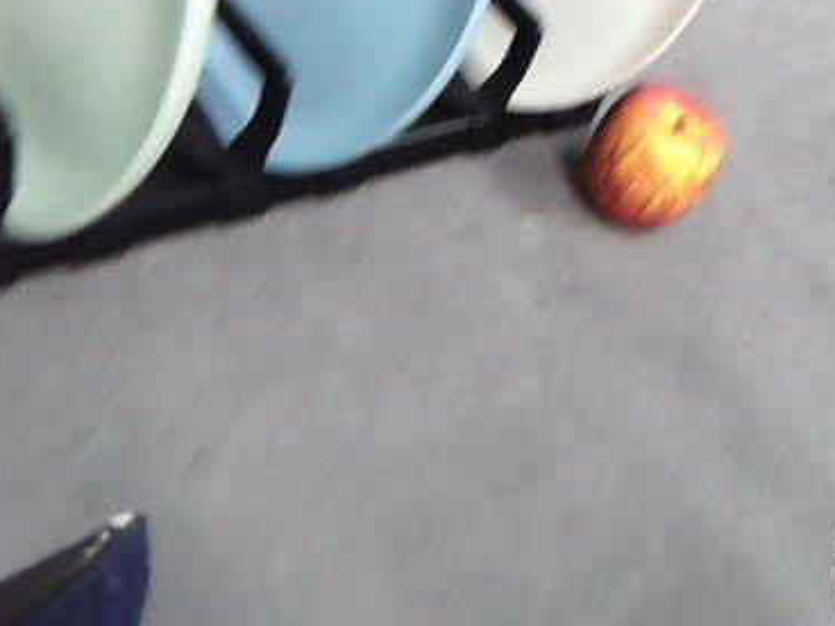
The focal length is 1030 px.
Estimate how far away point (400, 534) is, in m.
0.406
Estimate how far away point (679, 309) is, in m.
0.546
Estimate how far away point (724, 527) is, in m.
0.461
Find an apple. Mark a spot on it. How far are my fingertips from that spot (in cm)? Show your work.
Where the fingertips would meet: pixel (499, 545), depth ≈ 13.3 cm
Apple: pixel (656, 148), depth ≈ 53.2 cm
Ahead = object depth - fingertip depth = 53.2 - 13.3 = 39.9 cm
Right of the fingertips ≈ 8.1 cm
Down from the fingertips ≈ -12.4 cm
Total distance = sqrt(ahead^2 + right^2 + down^2) = sqrt(39.9^2 + 8.1^2 + (-12.4)^2) = 42.6 cm
